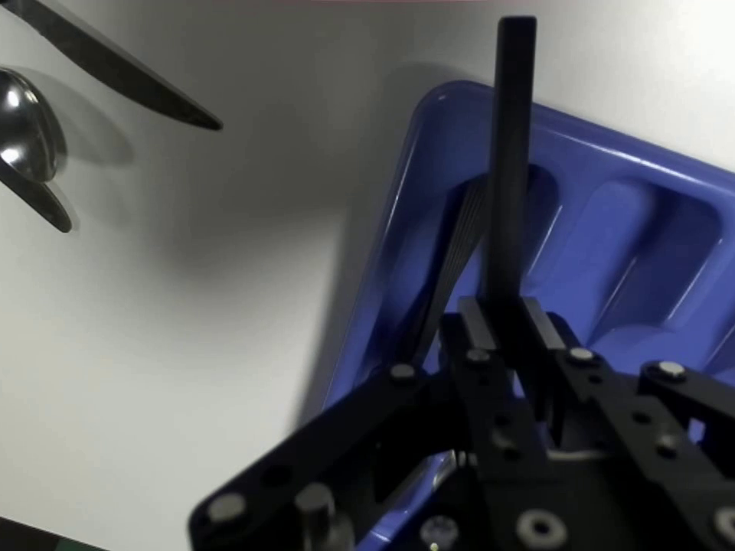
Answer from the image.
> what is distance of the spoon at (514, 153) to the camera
15.0 centimetres
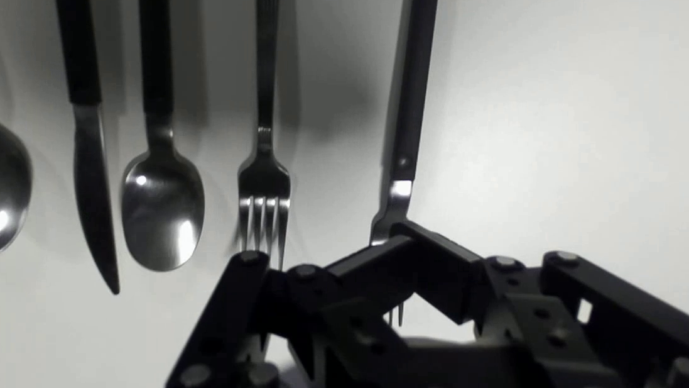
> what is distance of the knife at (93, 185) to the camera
21.0 centimetres
